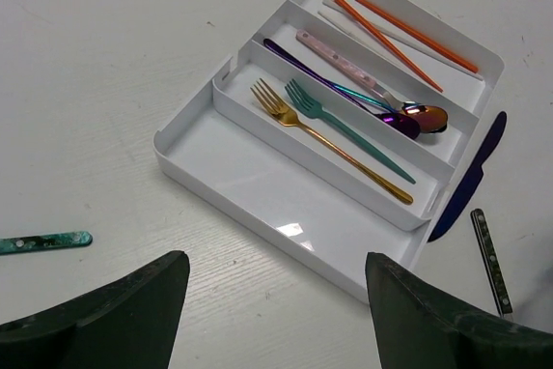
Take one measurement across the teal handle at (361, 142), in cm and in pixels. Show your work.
Actual size ≈ 12.8 cm
Opposite edges: (323, 114), (415, 183)
Size in the image = sqrt((415 - 323)^2 + (183 - 114)^2) = 115 px
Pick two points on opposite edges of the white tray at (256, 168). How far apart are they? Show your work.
Actual size ≈ 27.4 cm
Opposite edges: (237, 55), (451, 192)
Size in the image = sqrt((451 - 237)^2 + (192 - 55)^2) = 254 px
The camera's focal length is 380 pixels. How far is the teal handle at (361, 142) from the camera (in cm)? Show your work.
Distance = focal length * actual size / size in the image = 380 * 12.8 / 115 = 42.3 cm
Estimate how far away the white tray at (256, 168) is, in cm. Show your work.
Distance = focal length * actual size / size in the image = 380 * 27.4 / 254 = 41.0 cm
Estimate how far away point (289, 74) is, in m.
0.427
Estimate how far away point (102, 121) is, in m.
0.390
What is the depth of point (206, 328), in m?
0.342
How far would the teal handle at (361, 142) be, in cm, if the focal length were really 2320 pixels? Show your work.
Distance = focal length * actual size / size in the image = 2320 * 12.8 / 115 = 258.2 cm
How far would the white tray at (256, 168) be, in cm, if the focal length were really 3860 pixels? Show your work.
Distance = focal length * actual size / size in the image = 3860 * 27.4 / 254 = 416.4 cm
